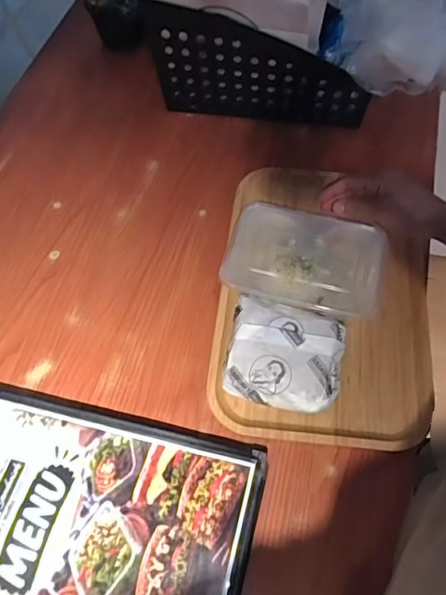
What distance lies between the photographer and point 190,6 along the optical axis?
0.585 metres

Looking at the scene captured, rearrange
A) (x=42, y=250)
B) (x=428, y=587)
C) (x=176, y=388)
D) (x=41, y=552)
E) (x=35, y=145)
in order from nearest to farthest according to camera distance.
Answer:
(x=428, y=587) → (x=41, y=552) → (x=176, y=388) → (x=42, y=250) → (x=35, y=145)

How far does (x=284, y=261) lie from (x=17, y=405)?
12.47 inches

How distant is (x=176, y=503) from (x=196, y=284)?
0.256 metres

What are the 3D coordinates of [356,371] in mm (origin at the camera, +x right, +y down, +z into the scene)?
(149, 82, 531)

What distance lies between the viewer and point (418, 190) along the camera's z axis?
51.1 centimetres

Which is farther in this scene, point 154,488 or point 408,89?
point 408,89

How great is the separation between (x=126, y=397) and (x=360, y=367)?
0.259m

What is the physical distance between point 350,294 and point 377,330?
71mm

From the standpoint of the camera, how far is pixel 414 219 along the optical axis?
497 millimetres

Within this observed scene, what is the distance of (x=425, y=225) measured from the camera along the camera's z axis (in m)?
0.500

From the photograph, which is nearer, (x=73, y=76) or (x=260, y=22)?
(x=260, y=22)

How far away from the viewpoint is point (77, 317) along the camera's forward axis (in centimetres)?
58.3

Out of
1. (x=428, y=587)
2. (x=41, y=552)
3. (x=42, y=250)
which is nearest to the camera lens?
(x=428, y=587)

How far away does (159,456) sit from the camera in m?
0.486

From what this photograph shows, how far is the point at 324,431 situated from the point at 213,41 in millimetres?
498

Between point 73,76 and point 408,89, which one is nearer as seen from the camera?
point 408,89

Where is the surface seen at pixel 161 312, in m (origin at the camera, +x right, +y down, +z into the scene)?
(-0.072, 0.018, 0.589)

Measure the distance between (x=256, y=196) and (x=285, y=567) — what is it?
1.434ft

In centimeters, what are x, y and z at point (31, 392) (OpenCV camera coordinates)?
(-20.5, 10.2, 54.0)

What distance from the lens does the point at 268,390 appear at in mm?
480

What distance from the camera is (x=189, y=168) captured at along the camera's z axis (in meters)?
0.690

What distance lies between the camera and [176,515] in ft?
1.510
